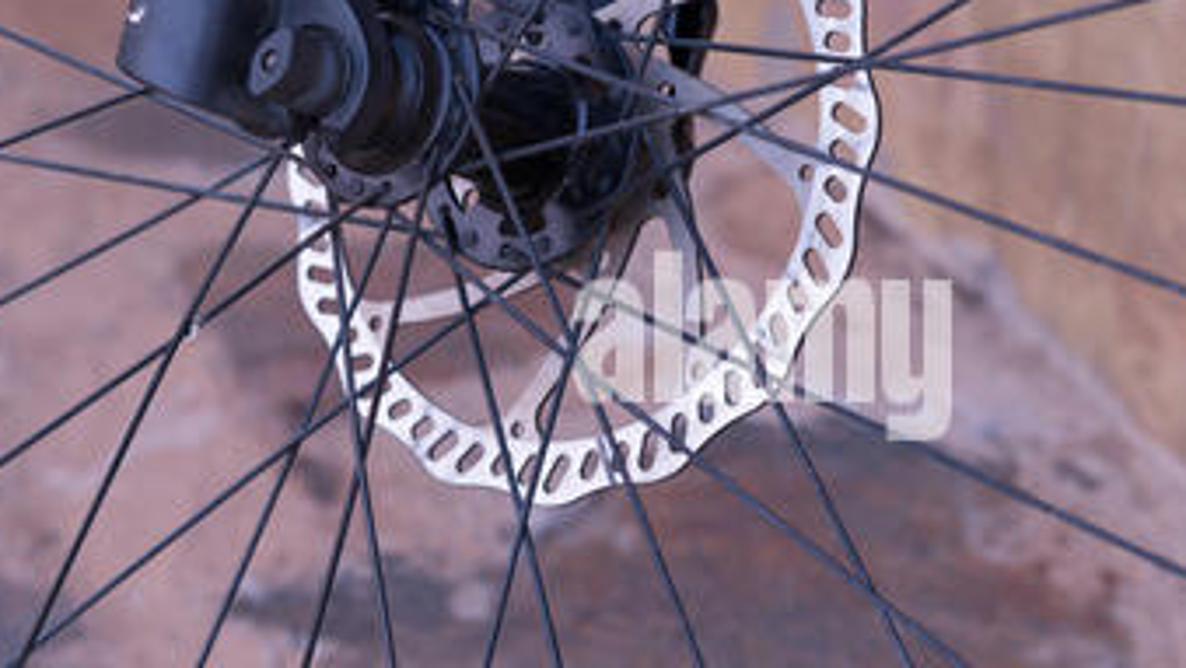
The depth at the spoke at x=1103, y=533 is 73.2 centimetres.
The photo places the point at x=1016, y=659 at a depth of 106.2 centimetres.
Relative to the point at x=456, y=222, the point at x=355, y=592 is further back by 29.1 centimetres.
